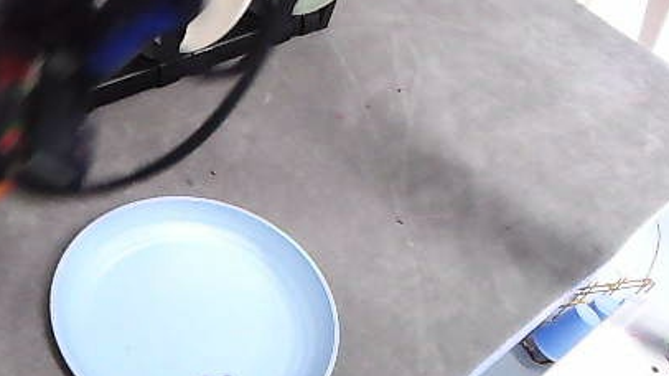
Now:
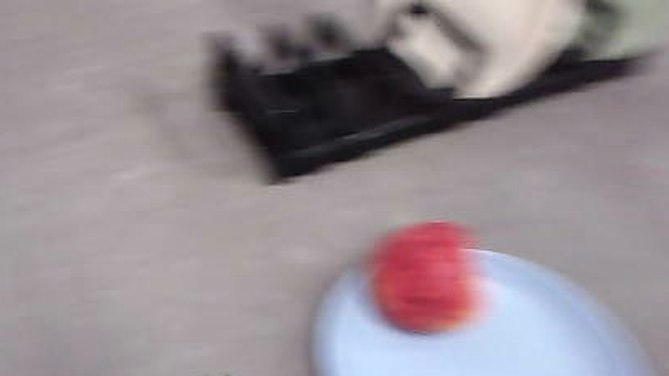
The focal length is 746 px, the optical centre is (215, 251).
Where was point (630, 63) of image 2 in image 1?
[316, 18]
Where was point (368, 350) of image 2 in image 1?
[98, 305]
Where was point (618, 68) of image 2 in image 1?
[307, 23]
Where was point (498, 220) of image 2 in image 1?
[212, 169]
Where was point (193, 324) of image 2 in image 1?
out of view
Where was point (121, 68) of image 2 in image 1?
out of view
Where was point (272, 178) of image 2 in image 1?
out of view
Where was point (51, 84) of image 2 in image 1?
out of view
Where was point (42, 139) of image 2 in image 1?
out of view
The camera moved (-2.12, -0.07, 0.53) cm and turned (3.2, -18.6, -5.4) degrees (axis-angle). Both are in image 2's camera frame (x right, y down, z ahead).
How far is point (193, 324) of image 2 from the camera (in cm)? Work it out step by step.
Match in image 1: out of view, so can't triangulate
Depth by eye ≈ 52.8 cm
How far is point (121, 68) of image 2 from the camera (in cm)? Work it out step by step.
Match in image 1: out of view, so can't triangulate
Depth by eye ≈ 71.8 cm
